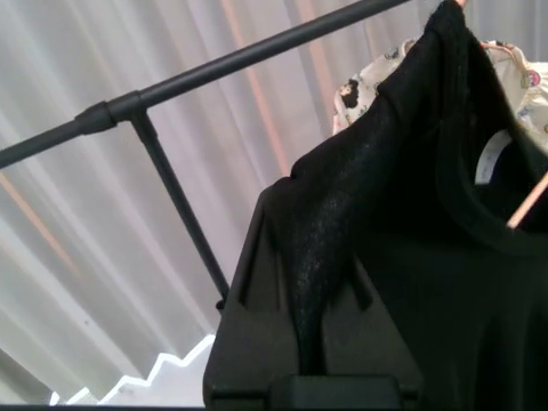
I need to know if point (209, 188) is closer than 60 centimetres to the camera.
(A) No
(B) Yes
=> (A)
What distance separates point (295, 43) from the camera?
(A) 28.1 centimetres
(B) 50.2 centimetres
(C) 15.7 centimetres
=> (B)
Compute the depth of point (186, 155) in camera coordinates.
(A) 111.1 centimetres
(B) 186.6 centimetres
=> (A)
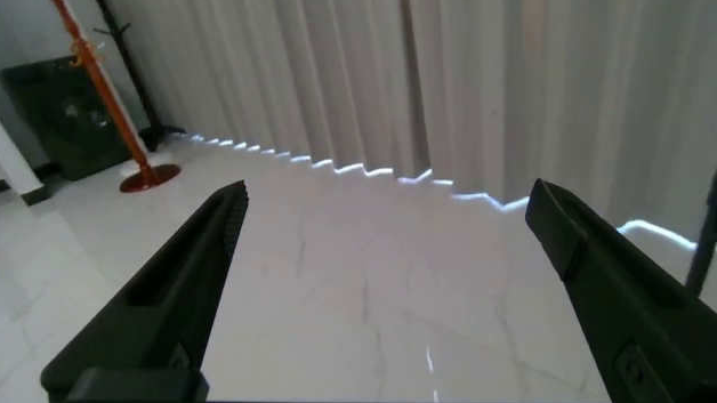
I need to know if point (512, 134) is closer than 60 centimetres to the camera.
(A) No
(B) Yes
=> (A)
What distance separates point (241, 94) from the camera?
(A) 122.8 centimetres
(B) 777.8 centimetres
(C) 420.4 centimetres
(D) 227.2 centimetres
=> (D)
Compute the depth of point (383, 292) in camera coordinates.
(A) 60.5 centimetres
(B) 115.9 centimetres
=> (B)
